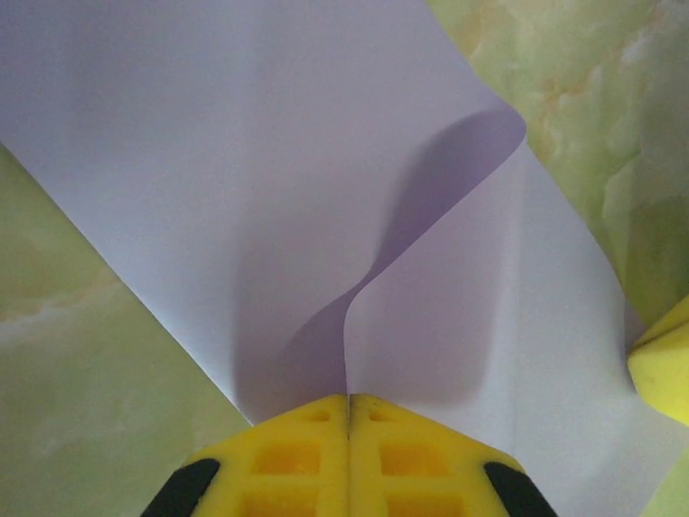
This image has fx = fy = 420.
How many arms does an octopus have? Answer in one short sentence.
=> An octopus has eight arms.
Distance between point (419, 212) and the spot @ (269, 184) please
Reply in plain English.
=> Somewhere around 1.5 inches.
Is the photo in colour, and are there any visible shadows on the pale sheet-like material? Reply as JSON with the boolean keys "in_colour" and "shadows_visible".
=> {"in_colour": true, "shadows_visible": true}
What's the z-distance of the spot @ (269, 184) from the camera? Reply in plain English.
=> The camera is 3.7 inches from the spot @ (269, 184).
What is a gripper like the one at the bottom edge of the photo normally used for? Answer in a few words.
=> Grasping and holding objects
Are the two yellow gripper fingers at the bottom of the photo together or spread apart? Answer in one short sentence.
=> The two yellow fingers are together.
